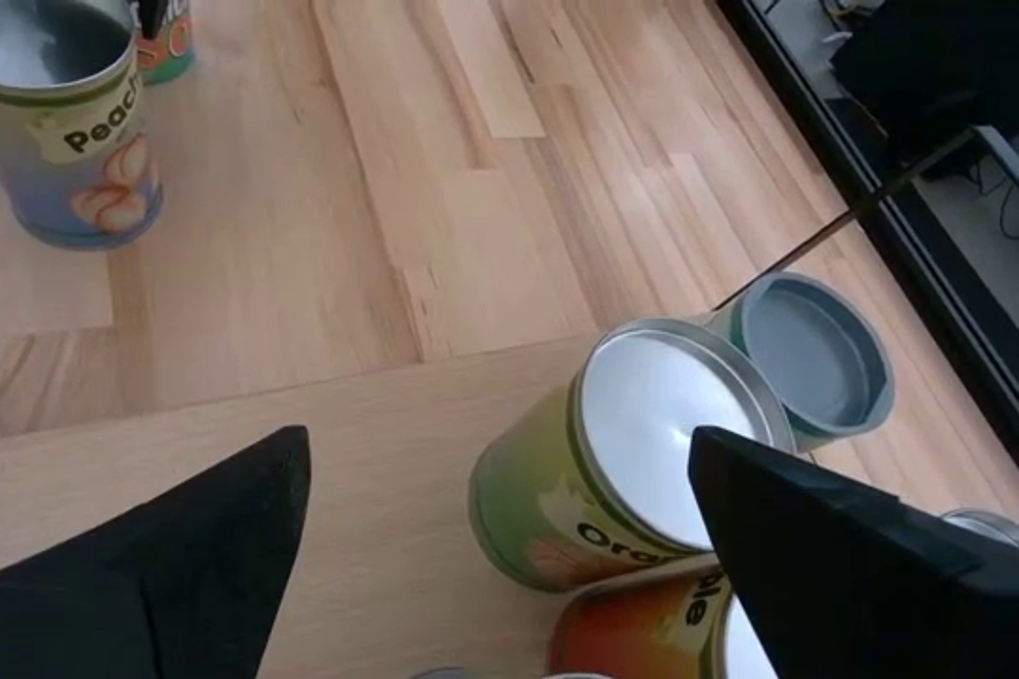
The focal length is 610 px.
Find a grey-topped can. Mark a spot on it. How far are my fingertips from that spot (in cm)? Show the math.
Where the fingertips would meet: at (512, 448), depth: about 10.9 cm
Grey-topped can: at (810, 342), depth: about 22.7 cm
Forward = object depth - fingertip depth = 22.7 - 10.9 = 11.8 cm
Right of the fingertips: about 12.3 cm
Down from the fingertips: about -1.9 cm
Distance = sqrt(forward^2 + right^2 + down^2) = sqrt(11.8^2 + 12.3^2 + (-1.9)^2) = 17.2 cm
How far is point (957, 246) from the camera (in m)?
2.028
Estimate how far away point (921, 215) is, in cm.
204.5
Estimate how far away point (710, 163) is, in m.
0.462
